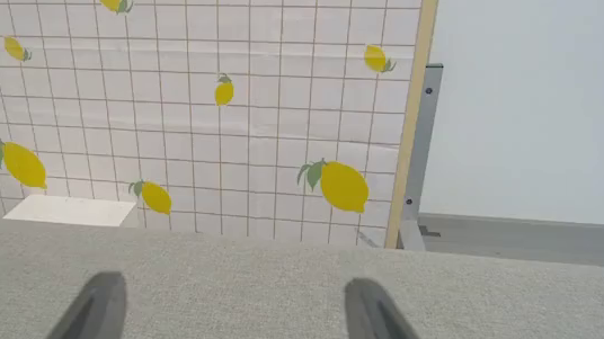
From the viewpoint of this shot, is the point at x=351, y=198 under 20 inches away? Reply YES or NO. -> NO
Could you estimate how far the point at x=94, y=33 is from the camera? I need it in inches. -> 35.2 inches
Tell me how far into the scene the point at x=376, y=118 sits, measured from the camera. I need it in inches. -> 36.0 inches
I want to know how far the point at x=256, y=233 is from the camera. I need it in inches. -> 39.2 inches
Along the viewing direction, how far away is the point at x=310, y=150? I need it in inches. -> 37.0 inches
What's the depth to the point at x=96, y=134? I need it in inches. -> 37.8 inches
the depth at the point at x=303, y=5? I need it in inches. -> 33.9 inches
